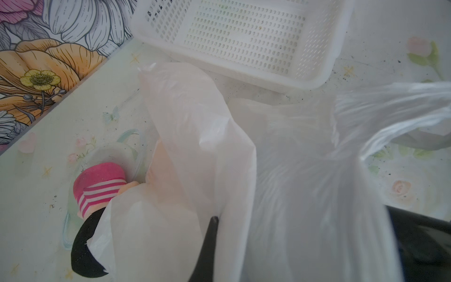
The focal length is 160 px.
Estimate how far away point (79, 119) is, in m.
0.392
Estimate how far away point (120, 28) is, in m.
0.408
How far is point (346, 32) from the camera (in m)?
0.345
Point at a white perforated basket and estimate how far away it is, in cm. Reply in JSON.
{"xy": [313, 81], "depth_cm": 22.6}
